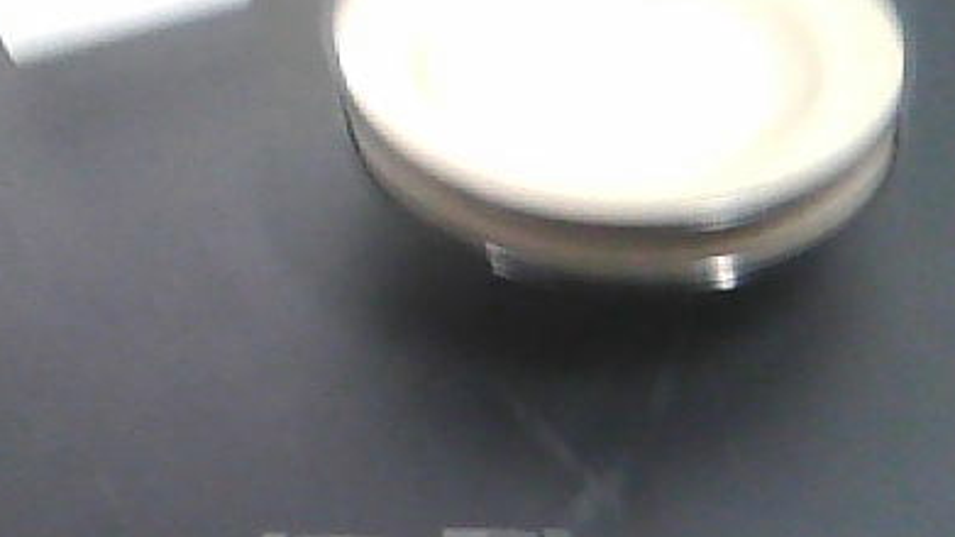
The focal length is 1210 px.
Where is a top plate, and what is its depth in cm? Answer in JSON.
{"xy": [668, 59], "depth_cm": 51.0}
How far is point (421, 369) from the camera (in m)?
0.457
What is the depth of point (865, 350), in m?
0.453
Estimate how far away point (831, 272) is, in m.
0.484
